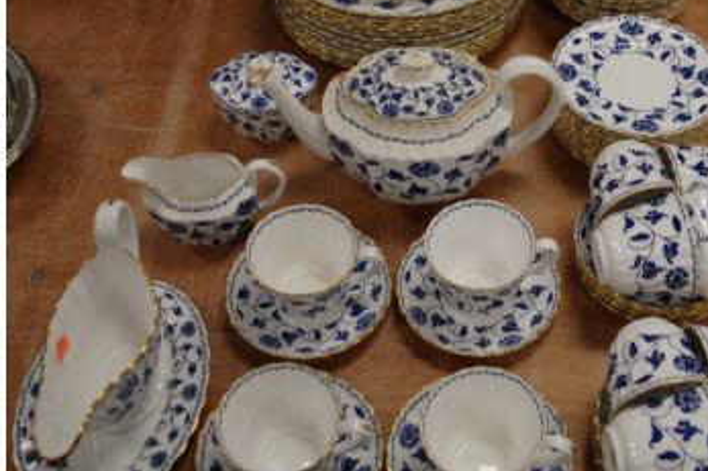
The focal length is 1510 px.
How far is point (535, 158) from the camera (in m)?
1.417
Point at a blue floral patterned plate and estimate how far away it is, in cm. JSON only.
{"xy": [392, 7], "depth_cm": 139.7}
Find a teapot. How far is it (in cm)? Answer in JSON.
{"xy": [419, 119], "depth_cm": 127.9}
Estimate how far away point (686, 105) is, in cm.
138.1
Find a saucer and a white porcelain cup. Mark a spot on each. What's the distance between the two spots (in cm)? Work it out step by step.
Saucer: pixel (131, 445), depth ≈ 119.6 cm
White porcelain cup: pixel (286, 425), depth ≈ 120.1 cm
Offset in the image plane ≈ 12.3 cm
Depth offset = 120.1 − 119.6 = 0.5 cm
Straight-line distance = √(offset in the image plane² + depth offset²) = √(12.3² + 0.5²) = 12.3 cm
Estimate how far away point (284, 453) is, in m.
1.196
